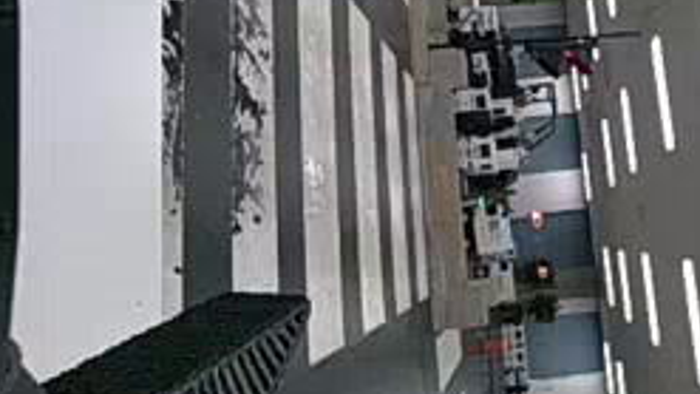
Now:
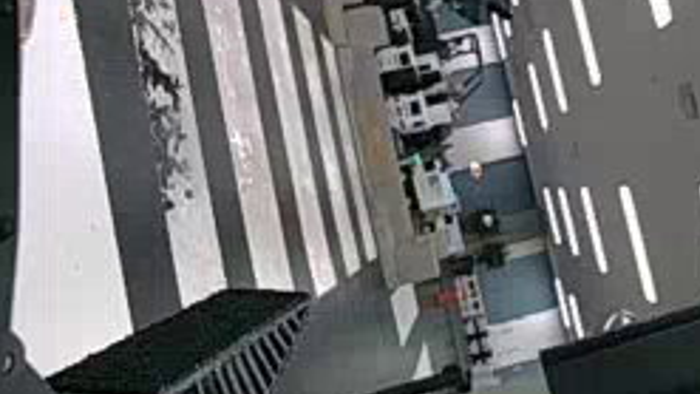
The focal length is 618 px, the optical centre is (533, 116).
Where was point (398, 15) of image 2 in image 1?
[479, 58]
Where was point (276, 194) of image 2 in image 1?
[339, 224]
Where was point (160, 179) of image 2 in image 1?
[232, 203]
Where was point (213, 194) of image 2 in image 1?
[280, 220]
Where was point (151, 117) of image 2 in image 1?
[234, 141]
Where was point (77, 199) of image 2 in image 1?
[131, 271]
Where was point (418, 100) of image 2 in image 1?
[488, 143]
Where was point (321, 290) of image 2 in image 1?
[369, 327]
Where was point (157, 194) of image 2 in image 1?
[227, 216]
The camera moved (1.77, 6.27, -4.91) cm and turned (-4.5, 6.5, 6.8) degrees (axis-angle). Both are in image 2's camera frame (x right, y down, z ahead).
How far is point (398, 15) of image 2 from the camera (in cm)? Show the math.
Match in image 1: (479, 58)
Lens distortion: small
Without the rotation = (479, 58) rotated by (4.5, -6.5, -6.8) degrees = (397, 18)
Shift in y = 18 - 15 = 3 px, too small to triangulate
Estimated depth: about 933.9 cm
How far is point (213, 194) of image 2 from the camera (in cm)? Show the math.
Match in image 1: (280, 220)
Lens distortion: small
Without the rotation = (280, 220) rotated by (4.5, -6.5, -6.8) degrees = (210, 210)
Shift in y = 210 - 194 = 16 px
Pixels from centre = 210 - 116 = 94 px
Depth = (focal length * move down - pixels from centre * move ahead) / shift = (618 * 6.27 - 94 * (-4.91)) / 16 = (3874.86 - (-461.54)) / 16 = 4336.4 / 16 = 271.0 cm
